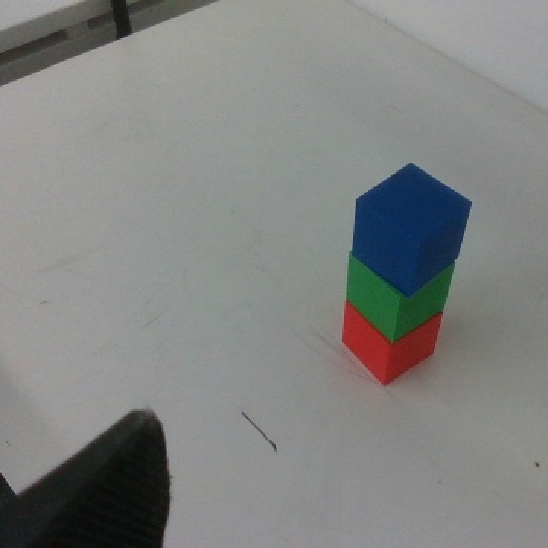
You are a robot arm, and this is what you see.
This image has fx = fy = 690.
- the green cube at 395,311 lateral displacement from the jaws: 1.2 inches right
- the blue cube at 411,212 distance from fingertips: 11.9 inches
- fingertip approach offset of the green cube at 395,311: 12.2 inches
